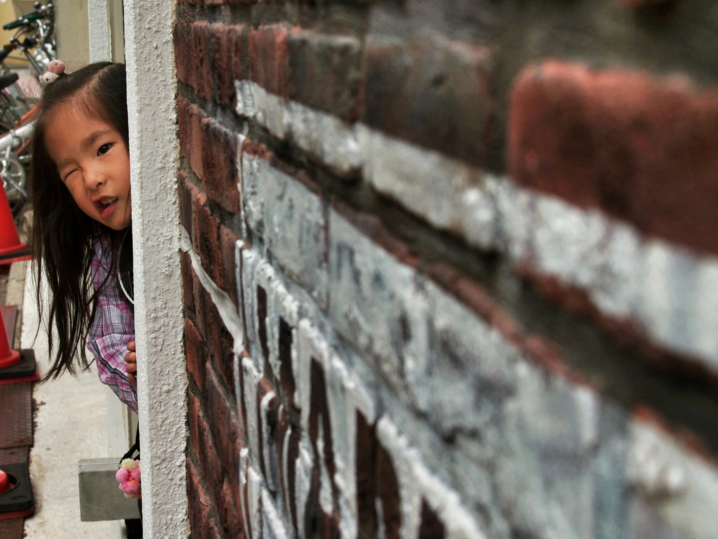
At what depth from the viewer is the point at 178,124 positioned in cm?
167

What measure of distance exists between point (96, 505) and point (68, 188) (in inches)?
40.5

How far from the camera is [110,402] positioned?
146 inches

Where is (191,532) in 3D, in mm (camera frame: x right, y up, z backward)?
(-338, -532, -1856)

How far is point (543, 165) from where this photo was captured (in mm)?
454

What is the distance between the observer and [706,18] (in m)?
0.36

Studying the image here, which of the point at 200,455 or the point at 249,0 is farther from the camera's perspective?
the point at 200,455

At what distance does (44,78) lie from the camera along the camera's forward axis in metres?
3.06

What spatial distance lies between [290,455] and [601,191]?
68 cm

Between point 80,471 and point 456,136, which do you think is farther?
point 80,471

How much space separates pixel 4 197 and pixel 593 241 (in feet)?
24.6

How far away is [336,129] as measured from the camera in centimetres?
76

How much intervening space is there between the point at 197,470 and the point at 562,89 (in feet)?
4.73

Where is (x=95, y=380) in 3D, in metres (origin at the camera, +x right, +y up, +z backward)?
(-1.54, -0.65, -5.34)

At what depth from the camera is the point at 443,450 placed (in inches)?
24.3

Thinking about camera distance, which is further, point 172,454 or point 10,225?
point 10,225

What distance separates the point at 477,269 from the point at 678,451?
0.63 ft

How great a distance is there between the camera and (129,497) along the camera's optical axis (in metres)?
2.89

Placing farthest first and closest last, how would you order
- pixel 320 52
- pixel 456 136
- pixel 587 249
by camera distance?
pixel 320 52 → pixel 456 136 → pixel 587 249

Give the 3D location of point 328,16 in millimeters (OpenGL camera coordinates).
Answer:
(-25, 211, -772)

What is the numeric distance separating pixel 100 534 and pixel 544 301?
354 cm

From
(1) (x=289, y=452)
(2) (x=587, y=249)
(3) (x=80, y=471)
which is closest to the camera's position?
(2) (x=587, y=249)

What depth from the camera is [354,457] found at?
2.59 ft
